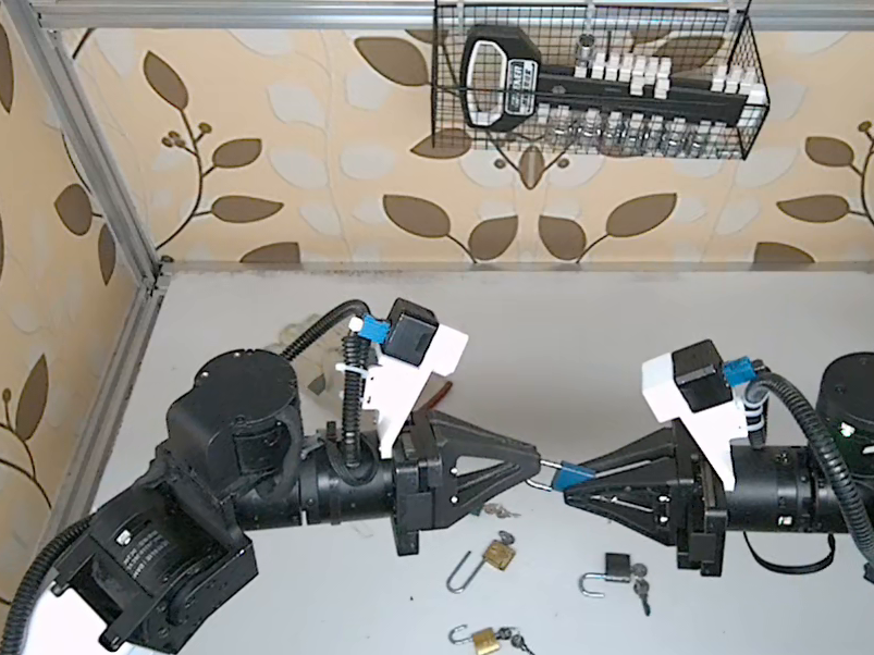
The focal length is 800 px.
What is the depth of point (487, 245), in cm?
124.3
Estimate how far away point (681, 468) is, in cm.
50.6
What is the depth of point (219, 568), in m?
0.444
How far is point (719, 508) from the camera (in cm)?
47.9
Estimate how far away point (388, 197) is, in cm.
117.2
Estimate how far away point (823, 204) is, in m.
1.177
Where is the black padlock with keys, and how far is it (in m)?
(617, 566), 0.915 m
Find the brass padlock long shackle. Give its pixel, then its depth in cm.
(500, 552), 93.3 cm
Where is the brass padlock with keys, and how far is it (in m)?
(484, 641), 0.862 m
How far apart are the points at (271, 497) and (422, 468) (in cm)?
9.4
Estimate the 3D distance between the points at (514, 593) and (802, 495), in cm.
48.3
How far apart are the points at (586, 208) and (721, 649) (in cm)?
62.8
